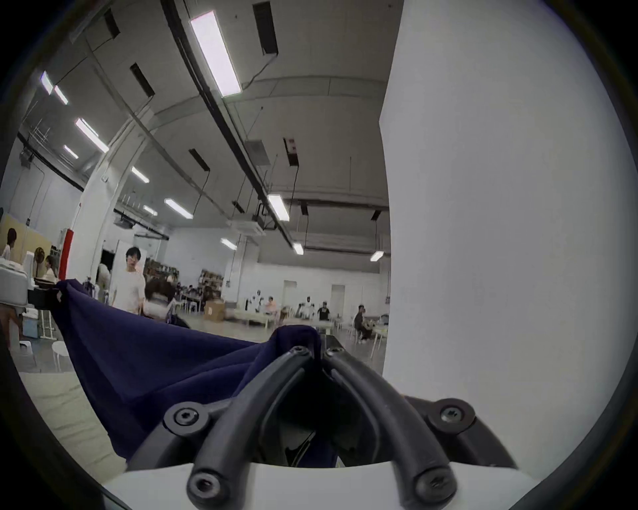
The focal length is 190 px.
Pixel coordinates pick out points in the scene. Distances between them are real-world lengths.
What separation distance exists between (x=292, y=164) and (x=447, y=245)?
5.78 metres

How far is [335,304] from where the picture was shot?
28.113ft

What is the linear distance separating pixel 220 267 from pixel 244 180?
506.3cm

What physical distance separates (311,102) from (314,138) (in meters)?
1.15

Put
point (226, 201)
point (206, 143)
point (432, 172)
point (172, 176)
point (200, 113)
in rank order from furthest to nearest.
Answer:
point (226, 201) → point (172, 176) → point (206, 143) → point (200, 113) → point (432, 172)

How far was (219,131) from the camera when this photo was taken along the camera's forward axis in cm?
395.5

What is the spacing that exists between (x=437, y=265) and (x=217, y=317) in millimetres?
7725

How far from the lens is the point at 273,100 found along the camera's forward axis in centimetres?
320.4

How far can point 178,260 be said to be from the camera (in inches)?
359.30

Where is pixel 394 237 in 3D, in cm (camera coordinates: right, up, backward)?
(47.9, 11.7, -114.2)

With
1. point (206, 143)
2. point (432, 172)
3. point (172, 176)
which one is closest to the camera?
point (432, 172)

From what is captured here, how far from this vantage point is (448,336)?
464mm

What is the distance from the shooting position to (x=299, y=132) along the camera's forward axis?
4216 millimetres

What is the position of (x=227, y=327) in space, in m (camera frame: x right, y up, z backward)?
(-3.245, -2.548, -5.924)

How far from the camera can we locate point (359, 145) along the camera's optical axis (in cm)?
441.8

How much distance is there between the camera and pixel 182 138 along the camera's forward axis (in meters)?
4.00

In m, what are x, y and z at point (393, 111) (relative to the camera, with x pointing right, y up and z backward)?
(0.556, 1.081, -1.077)

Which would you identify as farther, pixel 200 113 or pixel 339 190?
pixel 339 190

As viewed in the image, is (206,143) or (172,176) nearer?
(206,143)

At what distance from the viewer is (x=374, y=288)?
28.958ft

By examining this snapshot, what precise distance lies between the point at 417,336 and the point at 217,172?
289.92 inches

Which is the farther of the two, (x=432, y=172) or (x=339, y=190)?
(x=339, y=190)

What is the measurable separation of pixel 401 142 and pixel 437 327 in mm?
1078
